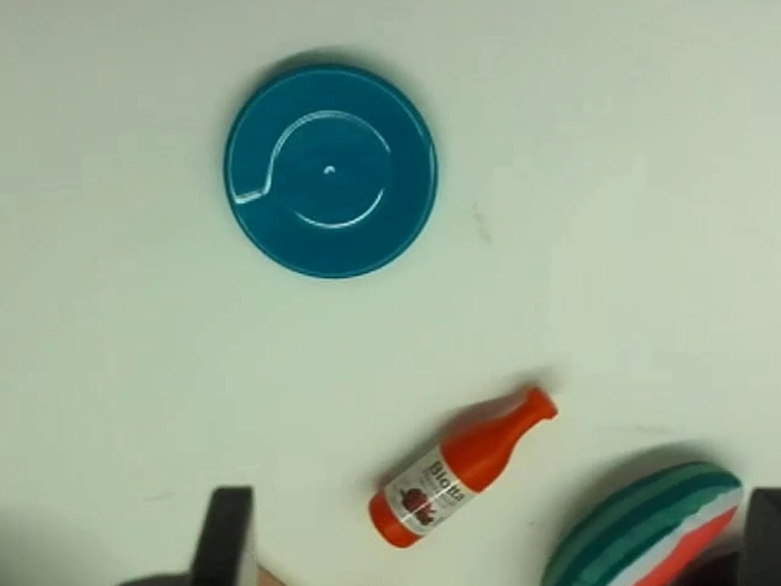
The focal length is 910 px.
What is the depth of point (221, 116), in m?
0.427
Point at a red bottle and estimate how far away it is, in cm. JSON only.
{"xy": [459, 471], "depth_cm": 45.1}
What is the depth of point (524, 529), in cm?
49.5
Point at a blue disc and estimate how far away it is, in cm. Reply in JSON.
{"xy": [331, 172], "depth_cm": 42.8}
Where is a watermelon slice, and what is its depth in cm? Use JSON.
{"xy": [632, 564], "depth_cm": 45.0}
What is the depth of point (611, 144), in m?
0.410
